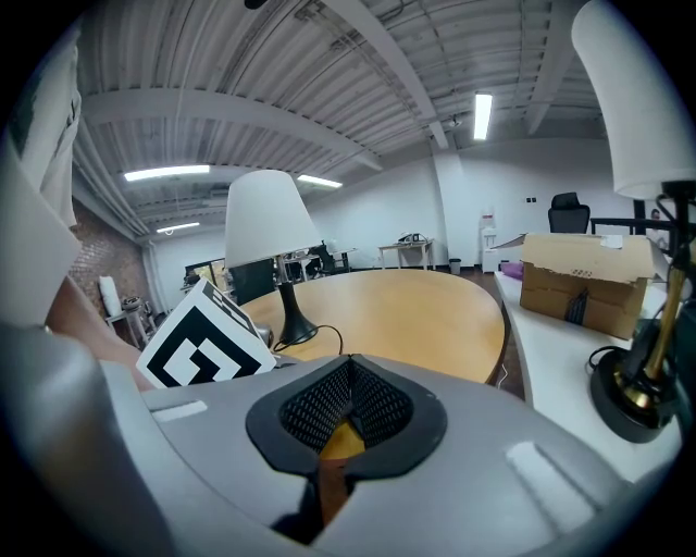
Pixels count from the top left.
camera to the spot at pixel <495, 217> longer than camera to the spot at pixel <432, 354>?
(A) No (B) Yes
(B) Yes
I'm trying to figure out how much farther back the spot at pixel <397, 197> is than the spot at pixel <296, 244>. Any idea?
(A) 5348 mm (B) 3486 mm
(B) 3486 mm
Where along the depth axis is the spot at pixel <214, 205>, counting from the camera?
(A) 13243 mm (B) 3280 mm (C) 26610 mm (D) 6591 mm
(B) 3280 mm
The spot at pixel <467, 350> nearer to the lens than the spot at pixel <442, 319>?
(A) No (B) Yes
(B) Yes
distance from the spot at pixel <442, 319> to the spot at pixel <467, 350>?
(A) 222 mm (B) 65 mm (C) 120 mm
(C) 120 mm
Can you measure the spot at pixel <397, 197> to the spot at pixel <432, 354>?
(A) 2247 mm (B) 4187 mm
(B) 4187 mm
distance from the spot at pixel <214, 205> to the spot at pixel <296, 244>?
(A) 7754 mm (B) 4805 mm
(B) 4805 mm
